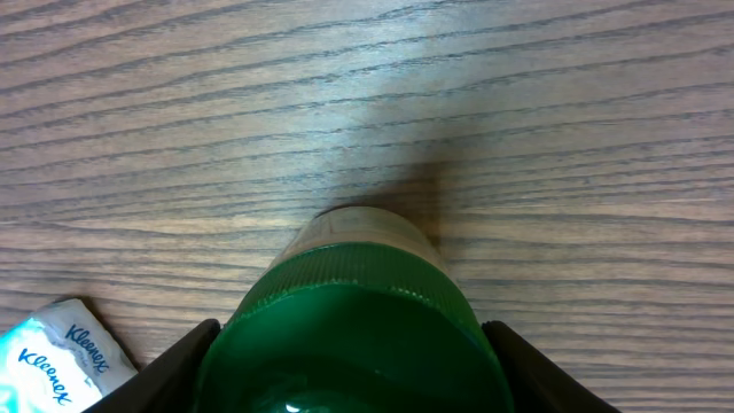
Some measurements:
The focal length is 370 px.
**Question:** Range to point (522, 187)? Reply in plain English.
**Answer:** The depth is 145 millimetres.

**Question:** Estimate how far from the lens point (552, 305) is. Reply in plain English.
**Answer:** That's 155 millimetres.

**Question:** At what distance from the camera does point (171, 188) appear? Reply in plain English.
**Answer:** Estimated at 159 millimetres.

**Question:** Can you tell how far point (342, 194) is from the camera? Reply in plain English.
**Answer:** Close to 152 millimetres.

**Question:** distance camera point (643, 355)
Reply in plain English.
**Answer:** About 156 millimetres from the camera.

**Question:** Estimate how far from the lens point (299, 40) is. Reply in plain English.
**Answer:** It's about 140 millimetres away.

